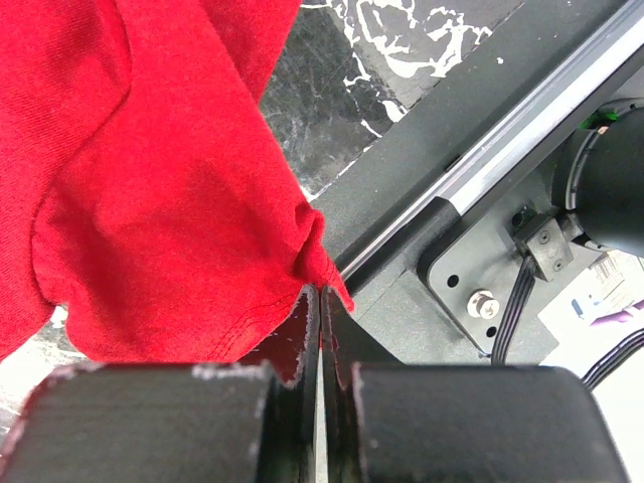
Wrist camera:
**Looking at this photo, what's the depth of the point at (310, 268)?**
6 in

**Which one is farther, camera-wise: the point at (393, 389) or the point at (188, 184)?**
The point at (188, 184)

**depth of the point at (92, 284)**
5 in

